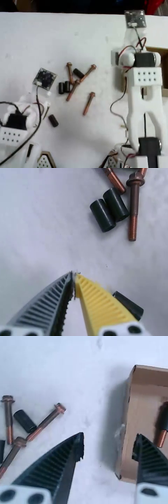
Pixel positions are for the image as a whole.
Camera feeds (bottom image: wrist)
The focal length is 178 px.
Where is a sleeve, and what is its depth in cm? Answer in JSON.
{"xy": [24, 420], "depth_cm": 25.6}
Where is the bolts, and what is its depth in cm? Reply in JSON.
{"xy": [7, 419], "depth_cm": 26.3}
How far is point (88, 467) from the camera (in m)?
0.258
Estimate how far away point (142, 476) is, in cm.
8.8
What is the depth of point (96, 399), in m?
0.274
